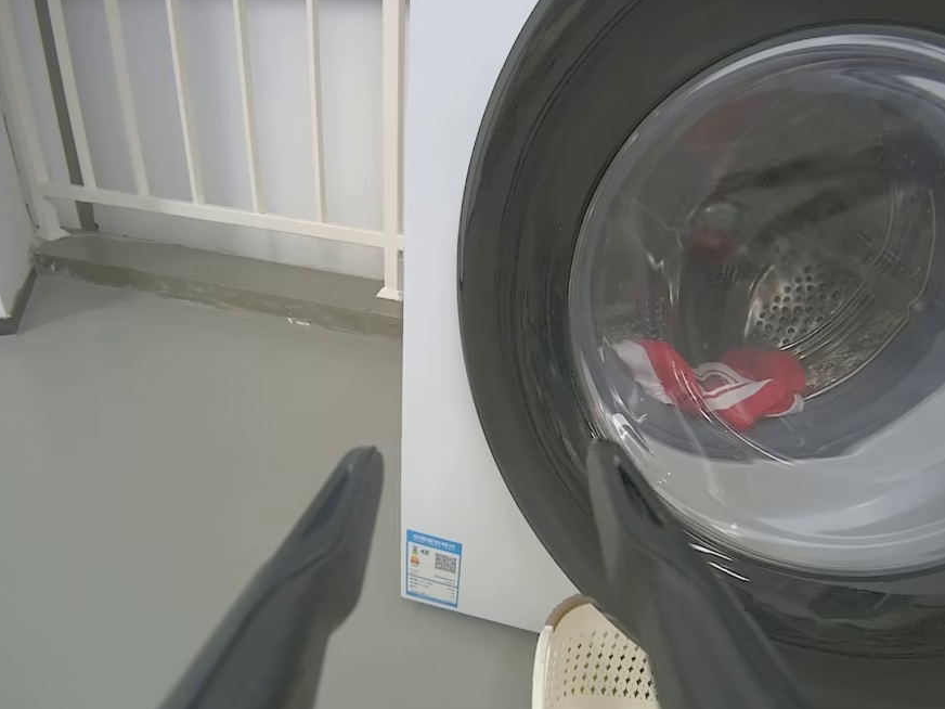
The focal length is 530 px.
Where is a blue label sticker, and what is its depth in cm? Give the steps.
Location: (431, 552)
Edges: (405, 566), (459, 571)
Size in the image = √((459 − 405)² + (571 − 566)²) = 54 px
True size ≈ 5.6 cm
Depth = focal length × true size / size in the image = 530 × 5.6 / 54 = 55.0 cm
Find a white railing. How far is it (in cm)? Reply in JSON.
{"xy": [47, 191], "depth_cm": 117.8}
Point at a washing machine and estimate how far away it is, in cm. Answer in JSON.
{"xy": [802, 221], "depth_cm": 38.1}
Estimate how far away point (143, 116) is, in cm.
106.9
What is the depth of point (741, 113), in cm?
33.9
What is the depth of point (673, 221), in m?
0.396
